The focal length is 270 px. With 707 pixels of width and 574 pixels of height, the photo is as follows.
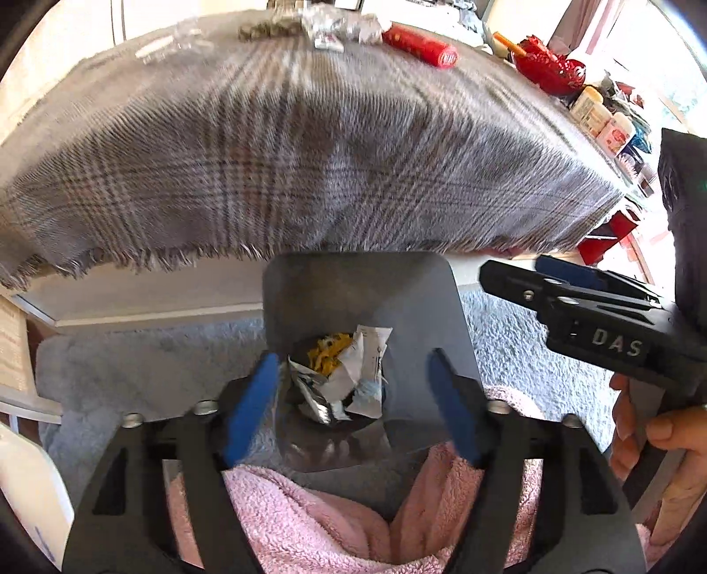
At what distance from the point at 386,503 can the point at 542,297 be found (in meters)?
0.412

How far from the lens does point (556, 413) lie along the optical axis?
47.1 cm

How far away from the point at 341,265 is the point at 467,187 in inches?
5.27

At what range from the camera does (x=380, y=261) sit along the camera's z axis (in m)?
0.263

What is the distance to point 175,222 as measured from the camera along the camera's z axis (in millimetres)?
170

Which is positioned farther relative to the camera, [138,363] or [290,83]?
[138,363]

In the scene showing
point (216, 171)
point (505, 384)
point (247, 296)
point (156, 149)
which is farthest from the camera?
point (505, 384)

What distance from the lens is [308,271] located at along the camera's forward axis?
0.801 ft

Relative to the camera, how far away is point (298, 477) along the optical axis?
33.5cm

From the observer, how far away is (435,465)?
316mm

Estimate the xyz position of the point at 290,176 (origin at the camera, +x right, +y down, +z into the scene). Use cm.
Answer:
(-4.2, -7.1, 16.6)

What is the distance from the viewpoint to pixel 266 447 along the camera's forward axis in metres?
0.354

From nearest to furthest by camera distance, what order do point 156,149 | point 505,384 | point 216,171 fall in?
point 156,149, point 216,171, point 505,384

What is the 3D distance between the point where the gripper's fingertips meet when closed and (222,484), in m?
0.092

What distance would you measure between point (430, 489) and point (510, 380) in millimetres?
315

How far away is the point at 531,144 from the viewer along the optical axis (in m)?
0.168

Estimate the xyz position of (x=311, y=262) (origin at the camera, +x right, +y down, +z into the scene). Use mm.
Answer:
(-39, -21, 248)

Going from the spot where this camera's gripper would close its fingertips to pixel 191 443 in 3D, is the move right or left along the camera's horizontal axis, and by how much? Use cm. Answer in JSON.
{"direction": "left", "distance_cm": 4.4}

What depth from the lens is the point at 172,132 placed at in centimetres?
10.8

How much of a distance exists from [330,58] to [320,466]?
304mm

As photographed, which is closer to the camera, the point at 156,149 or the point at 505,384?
the point at 156,149

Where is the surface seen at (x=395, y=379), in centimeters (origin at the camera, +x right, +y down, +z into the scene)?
(6.9, 15.6, 43.2)

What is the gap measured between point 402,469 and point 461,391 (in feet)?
1.272

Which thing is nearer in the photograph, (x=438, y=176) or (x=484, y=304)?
(x=438, y=176)

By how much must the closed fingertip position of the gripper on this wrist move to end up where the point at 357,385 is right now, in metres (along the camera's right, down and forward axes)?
(0.005, 0.103, 0.228)

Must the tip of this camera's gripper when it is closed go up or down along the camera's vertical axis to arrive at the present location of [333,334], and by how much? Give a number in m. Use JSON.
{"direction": "down", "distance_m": 0.040}

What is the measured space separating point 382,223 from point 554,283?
164 mm
